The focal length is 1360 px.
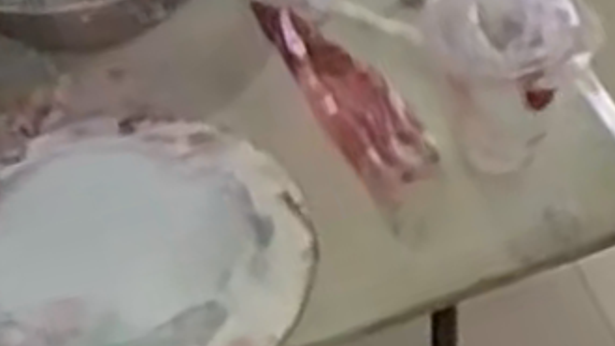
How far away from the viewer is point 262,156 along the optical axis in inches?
36.49

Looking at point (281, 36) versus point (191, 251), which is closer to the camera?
point (191, 251)

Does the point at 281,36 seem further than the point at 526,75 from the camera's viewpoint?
Yes

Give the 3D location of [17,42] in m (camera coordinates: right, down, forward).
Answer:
(-0.215, -0.097, 1.021)

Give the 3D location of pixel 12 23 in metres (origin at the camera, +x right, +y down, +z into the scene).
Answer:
(-0.219, -0.111, 1.019)

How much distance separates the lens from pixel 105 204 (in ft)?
2.990

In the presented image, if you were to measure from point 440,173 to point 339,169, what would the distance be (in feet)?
0.224

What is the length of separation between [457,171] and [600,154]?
0.104m

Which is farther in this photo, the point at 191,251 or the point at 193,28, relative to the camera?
the point at 193,28

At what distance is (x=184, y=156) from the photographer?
93.9 centimetres

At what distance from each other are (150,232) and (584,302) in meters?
0.635

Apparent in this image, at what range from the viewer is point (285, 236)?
88.5cm

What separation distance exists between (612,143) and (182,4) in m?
0.336

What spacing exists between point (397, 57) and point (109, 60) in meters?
0.213

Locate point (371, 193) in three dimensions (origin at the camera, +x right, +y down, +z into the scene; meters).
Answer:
(0.042, 0.014, 0.907)

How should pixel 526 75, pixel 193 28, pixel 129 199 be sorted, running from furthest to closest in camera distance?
pixel 193 28, pixel 129 199, pixel 526 75

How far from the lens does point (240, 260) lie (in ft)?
2.874

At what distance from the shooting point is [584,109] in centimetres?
94.0

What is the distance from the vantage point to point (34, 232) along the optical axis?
895 millimetres

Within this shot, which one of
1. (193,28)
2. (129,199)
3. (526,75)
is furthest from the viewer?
(193,28)

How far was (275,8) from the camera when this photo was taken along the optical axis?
100.3cm

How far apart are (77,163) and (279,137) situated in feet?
0.455

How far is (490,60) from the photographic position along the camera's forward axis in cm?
83.3
